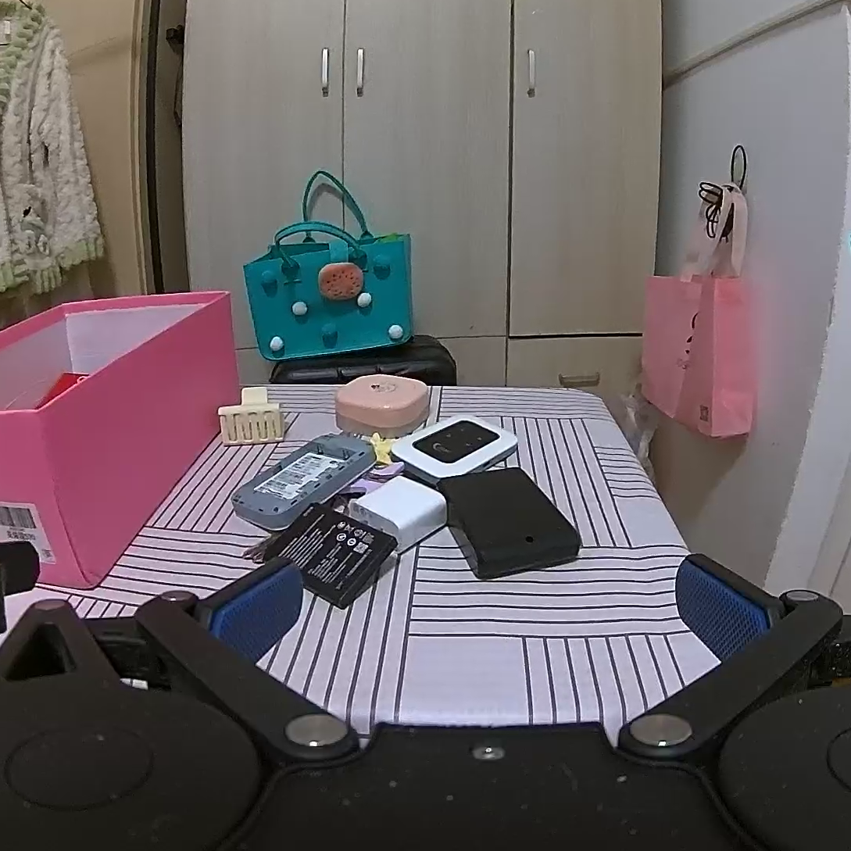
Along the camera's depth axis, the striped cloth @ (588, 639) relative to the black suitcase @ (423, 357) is closer.
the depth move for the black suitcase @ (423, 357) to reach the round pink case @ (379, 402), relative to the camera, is closer
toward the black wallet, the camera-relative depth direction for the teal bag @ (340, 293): closer
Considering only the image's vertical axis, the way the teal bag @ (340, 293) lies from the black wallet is up.
